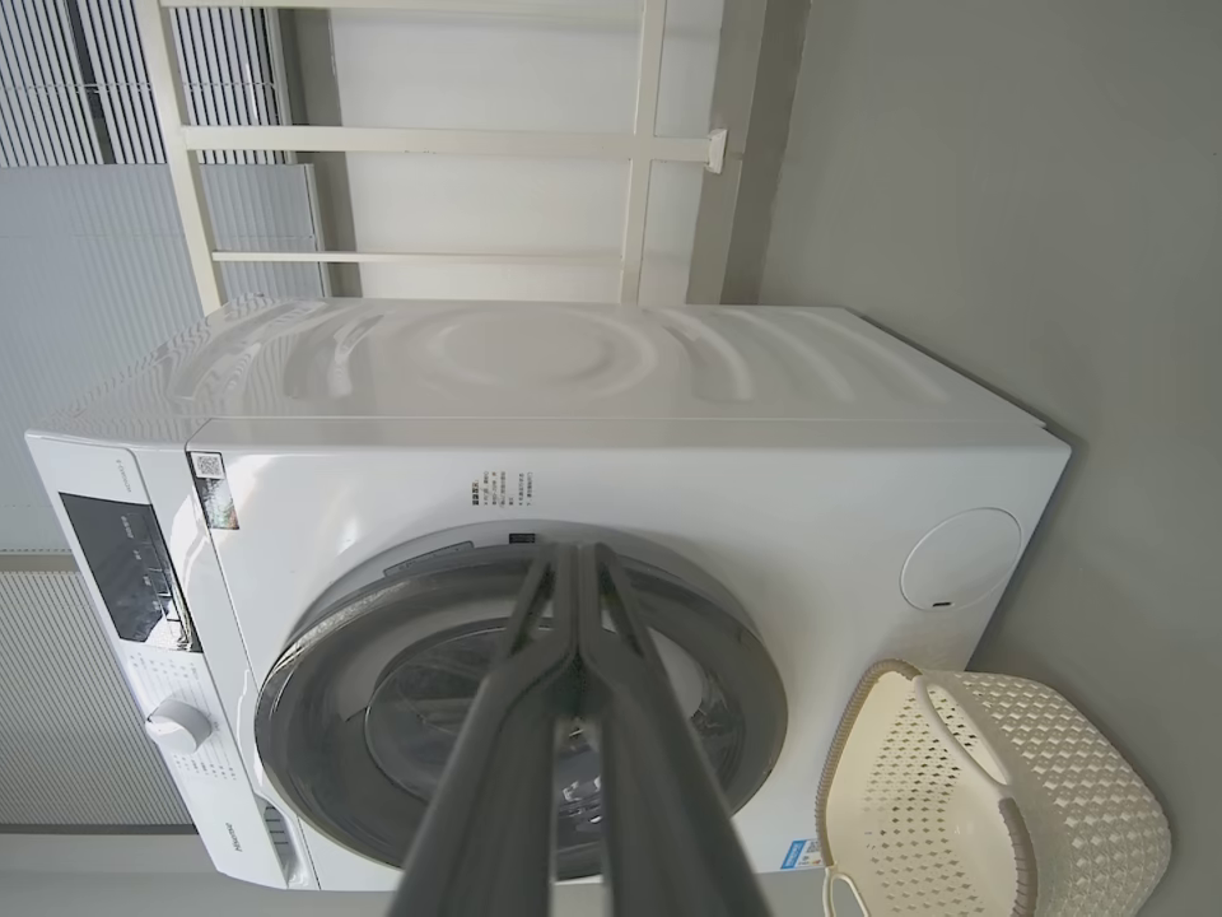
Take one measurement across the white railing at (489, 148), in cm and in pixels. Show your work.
Real size ~ 93.2 cm
Endpoints: (167, 156), (724, 143)
Size in the image = sqrt((724 - 167)**2 + (156 - 143)**2) = 557 px
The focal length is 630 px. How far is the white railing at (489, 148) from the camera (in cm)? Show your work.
Distance from the camera = focal length * real size / size in the image = 630 * 93.2 / 557 = 105.4 cm
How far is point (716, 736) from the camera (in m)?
0.55
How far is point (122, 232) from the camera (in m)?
1.19
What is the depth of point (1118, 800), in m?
0.40
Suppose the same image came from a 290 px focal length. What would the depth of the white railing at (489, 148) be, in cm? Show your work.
Distance from the camera = focal length * real size / size in the image = 290 * 93.2 / 557 = 48.5 cm
